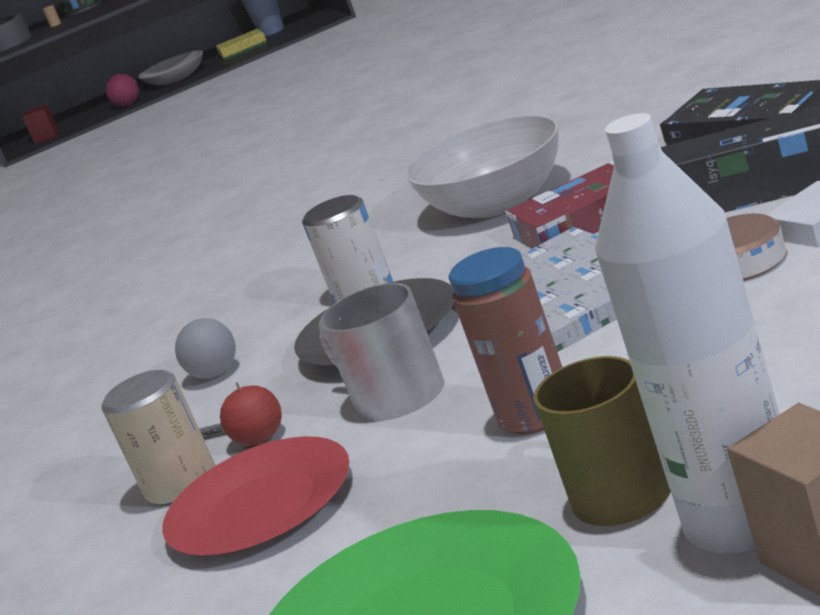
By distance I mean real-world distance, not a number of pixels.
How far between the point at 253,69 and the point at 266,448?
67.74 inches

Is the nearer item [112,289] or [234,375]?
[234,375]

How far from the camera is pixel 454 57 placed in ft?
8.194

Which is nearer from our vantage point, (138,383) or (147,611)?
(147,611)

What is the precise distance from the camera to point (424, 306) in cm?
156.1

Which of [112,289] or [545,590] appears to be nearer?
[545,590]

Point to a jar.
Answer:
(505, 333)

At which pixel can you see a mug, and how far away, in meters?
[601, 441], 1.058 meters

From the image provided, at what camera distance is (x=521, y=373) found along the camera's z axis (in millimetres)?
1223

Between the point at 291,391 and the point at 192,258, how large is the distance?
21.79 inches

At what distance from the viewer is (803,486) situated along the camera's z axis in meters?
0.891

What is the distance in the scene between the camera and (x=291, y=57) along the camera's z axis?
2.940m

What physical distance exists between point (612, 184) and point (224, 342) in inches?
28.47

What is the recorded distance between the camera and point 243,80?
9.514 ft

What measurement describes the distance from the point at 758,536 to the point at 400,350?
457mm

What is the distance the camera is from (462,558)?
3.628 feet

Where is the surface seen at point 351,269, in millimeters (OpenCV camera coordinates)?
(-66, -43, 1622)

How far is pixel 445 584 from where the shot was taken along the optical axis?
3.566 ft

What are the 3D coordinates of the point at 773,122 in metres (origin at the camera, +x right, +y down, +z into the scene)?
(0.385, -0.196, 1.531)
